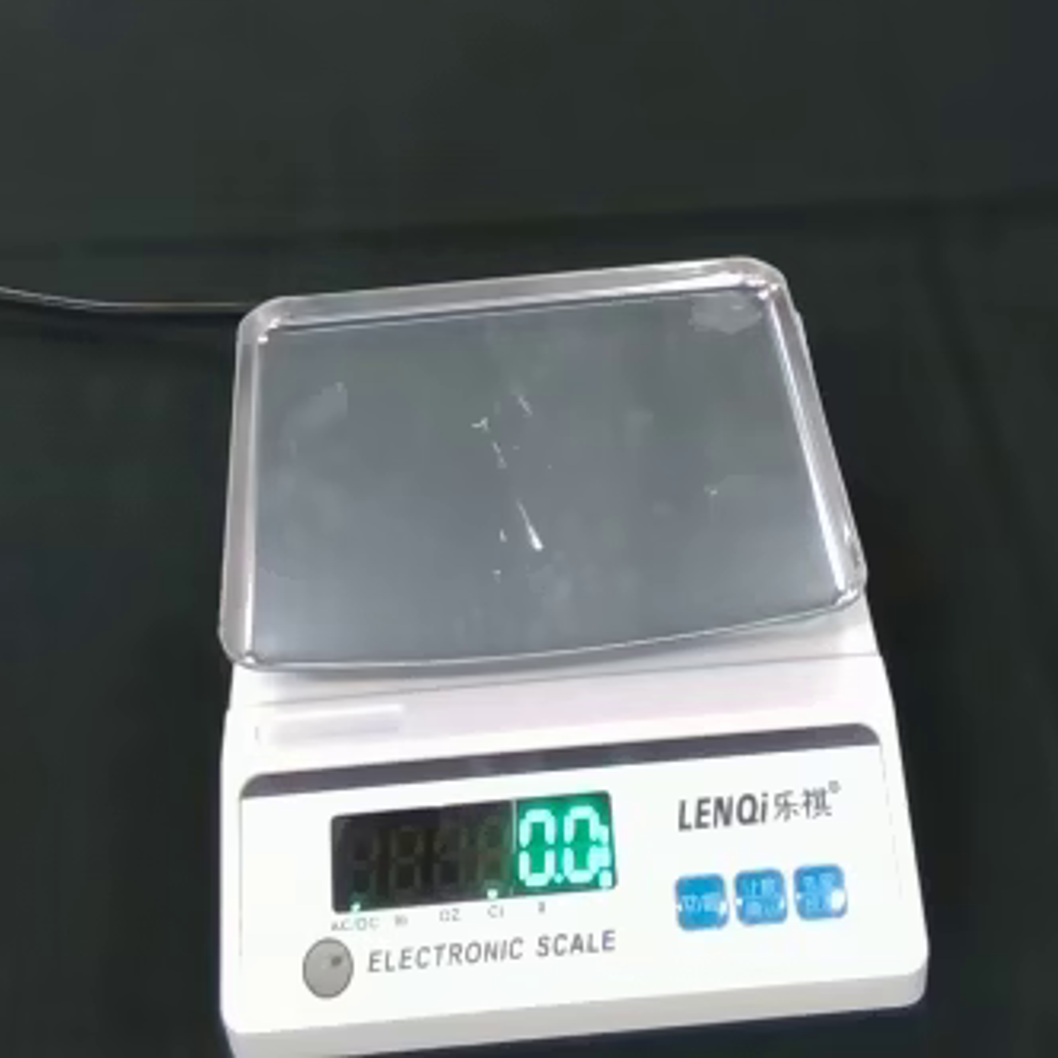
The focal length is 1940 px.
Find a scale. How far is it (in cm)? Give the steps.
Position in the image: (562, 753)
Endpoints: (235, 684), (873, 628)
Apparent span = √((873 - 235)² + (684 - 628)²) = 640 px
True span ≈ 18.1 cm
Distance from the camera = focal length · true span / apparent span = 1940 · 18.1 / 640 = 54.9 cm
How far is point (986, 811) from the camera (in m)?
0.585
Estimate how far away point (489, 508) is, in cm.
58.5
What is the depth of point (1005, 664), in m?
0.626
